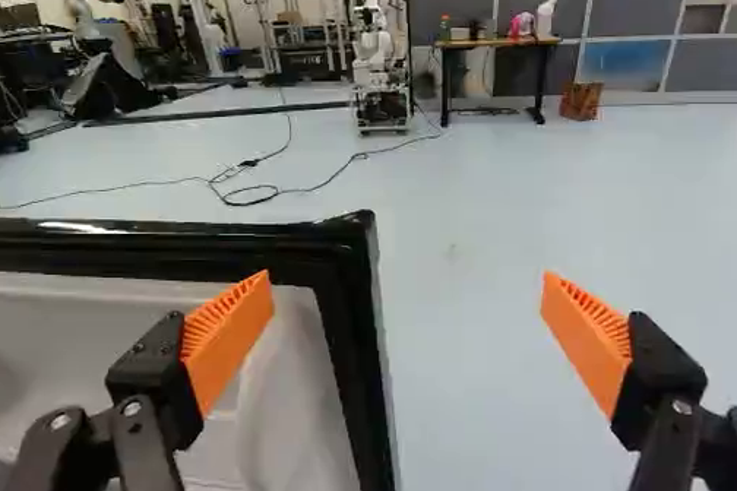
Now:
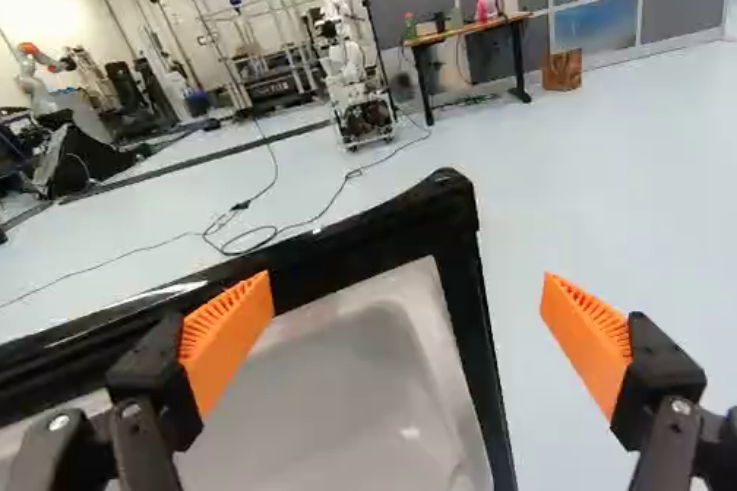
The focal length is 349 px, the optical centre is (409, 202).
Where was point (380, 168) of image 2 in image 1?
[385, 157]
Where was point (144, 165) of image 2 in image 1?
[168, 107]
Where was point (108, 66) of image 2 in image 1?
[154, 6]
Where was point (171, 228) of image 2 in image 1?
[182, 170]
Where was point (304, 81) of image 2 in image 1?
[336, 59]
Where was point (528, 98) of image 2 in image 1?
[542, 120]
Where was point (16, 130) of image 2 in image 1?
[56, 49]
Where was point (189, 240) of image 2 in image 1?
[196, 184]
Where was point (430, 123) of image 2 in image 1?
[444, 124]
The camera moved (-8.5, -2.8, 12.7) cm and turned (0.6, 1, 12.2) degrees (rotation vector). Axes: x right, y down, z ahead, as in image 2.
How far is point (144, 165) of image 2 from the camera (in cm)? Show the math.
In image 1: (168, 107)
Lens distortion: small
With the camera's turn undone = (168, 107) rotated by (-0.6, -1, -12.2) degrees = (145, 164)
Parallax in x = 145 - 144 = 1 px, too small to triangulate
Depth by eye ~ 443.9 cm
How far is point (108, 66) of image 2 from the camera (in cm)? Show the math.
In image 1: (154, 6)
Lens distortion: small
With the camera's turn undone = (154, 6) rotated by (-0.6, -1, -12.2) degrees = (110, 67)
Parallax in x = 110 - 108 = 2 px, too small to triangulate
Depth by eye ~ 625.7 cm
